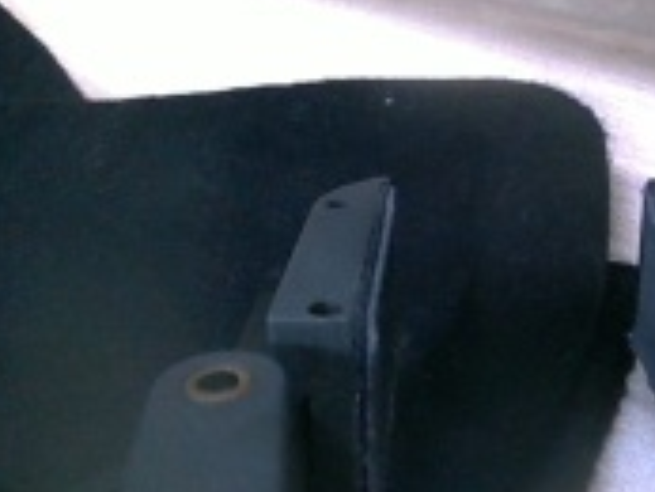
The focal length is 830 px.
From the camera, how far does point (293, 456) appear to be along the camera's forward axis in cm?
6.5

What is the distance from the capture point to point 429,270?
0.390ft

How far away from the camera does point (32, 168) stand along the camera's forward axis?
7.35 inches

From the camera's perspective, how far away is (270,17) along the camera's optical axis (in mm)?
185

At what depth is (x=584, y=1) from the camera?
0.15 metres

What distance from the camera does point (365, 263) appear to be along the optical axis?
0.267ft

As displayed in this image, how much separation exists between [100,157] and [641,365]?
0.12 m

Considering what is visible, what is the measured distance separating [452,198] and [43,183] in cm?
9.7

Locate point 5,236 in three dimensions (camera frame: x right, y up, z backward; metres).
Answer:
(-0.065, 0.002, -0.180)

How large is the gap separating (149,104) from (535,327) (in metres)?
0.11

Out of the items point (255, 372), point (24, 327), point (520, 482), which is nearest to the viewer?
point (255, 372)

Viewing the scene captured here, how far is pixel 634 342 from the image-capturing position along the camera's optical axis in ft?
0.31

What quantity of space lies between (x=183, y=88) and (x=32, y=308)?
2.21 inches

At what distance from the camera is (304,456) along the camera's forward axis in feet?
0.23

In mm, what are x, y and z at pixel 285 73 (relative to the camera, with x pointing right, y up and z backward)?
(-8, 36, -175)

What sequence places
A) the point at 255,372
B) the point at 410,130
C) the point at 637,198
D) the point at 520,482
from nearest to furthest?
the point at 255,372 → the point at 520,482 → the point at 637,198 → the point at 410,130

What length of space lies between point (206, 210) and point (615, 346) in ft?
0.28

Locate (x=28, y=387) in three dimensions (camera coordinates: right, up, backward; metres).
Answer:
(-0.050, -0.024, -0.152)

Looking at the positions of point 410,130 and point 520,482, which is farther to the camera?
point 410,130

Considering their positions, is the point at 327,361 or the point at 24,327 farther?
the point at 24,327

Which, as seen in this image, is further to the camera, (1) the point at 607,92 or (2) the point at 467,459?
(1) the point at 607,92

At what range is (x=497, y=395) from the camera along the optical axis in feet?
0.32

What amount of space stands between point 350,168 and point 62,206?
0.219 ft
